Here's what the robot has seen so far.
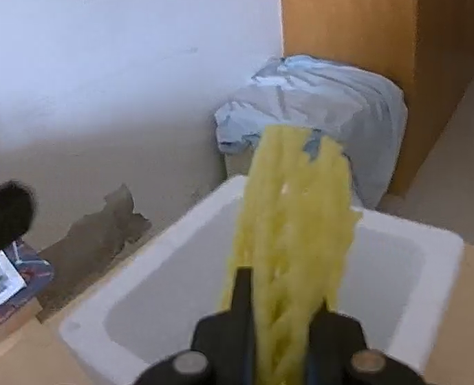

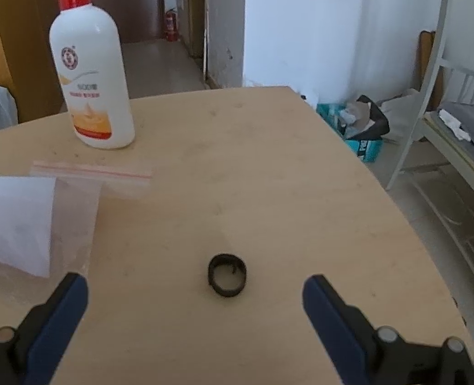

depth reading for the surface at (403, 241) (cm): 21
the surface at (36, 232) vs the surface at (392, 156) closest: surface at (36, 232)
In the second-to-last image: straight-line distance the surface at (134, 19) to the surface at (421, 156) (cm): 145
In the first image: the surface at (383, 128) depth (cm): 140
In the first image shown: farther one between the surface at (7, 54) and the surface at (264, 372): surface at (7, 54)
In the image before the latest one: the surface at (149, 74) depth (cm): 124
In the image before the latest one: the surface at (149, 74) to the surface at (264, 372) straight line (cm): 125
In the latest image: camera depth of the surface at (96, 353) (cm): 13
